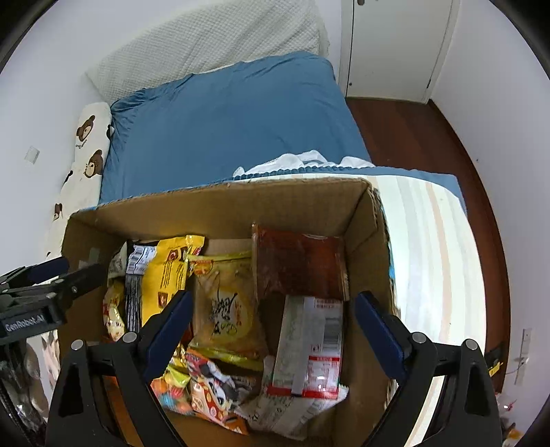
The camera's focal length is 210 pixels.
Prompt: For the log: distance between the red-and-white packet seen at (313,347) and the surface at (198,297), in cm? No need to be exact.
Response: Roughly 12 cm

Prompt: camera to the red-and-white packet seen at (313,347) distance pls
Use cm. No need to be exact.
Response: Roughly 16 cm

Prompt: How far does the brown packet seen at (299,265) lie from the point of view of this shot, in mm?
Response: Roughly 184 mm

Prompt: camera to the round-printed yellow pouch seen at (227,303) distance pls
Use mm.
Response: Roughly 175 mm

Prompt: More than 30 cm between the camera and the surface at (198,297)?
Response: No

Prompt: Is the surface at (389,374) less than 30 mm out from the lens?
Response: No

